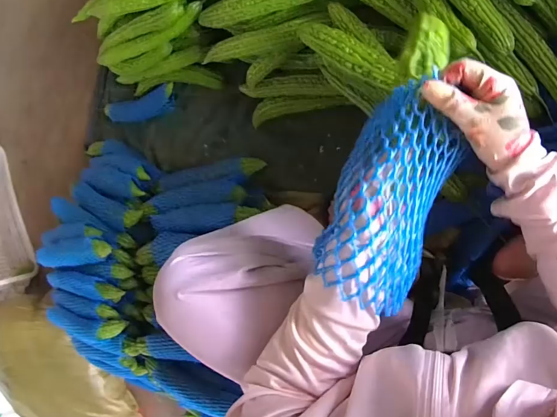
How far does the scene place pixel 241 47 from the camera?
0.61m

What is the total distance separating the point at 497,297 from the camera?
1.220ft

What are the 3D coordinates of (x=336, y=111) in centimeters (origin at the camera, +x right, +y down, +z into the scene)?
(10.9, -18.5, 68.5)

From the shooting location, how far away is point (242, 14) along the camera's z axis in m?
0.58

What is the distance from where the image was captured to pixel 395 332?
444 mm

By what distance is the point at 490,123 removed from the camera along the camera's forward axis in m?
0.25

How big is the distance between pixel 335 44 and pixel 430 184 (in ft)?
0.91

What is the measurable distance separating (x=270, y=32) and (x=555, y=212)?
0.51m

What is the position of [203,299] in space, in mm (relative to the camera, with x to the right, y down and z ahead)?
(-82, 95, 378)

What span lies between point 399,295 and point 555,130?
381 millimetres

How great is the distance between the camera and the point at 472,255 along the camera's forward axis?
56.9cm

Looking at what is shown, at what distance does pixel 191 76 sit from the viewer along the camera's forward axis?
0.80 meters

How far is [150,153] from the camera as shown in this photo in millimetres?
926

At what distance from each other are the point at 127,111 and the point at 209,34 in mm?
313

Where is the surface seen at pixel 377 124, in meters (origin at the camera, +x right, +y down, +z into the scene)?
(0.087, -0.075, 0.315)

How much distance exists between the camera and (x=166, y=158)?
90.7 centimetres
